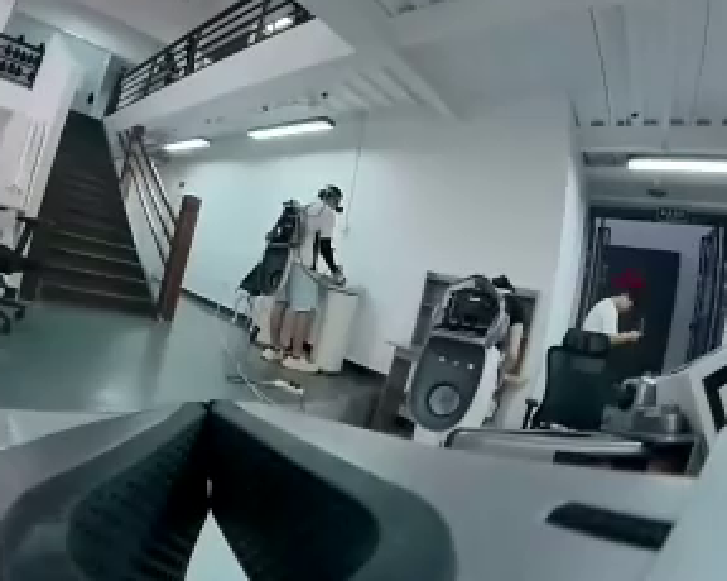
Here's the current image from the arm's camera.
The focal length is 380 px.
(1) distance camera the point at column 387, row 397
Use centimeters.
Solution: The point at column 387, row 397 is at a depth of 334.1 centimeters.
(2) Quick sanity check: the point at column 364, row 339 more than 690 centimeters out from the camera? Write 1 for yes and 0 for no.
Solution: 0
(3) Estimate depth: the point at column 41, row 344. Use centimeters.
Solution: The camera is separated from the point at column 41, row 344 by 170.5 centimeters.
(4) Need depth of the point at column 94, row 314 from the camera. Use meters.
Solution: The point at column 94, row 314 sits 2.707 meters from the camera.
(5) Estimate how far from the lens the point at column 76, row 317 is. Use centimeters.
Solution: From the viewpoint of this photo, the point at column 76, row 317 is 245.3 centimeters away.
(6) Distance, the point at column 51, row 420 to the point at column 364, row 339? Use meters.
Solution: The vector from the point at column 51, row 420 to the point at column 364, row 339 has a length of 2.872 meters.
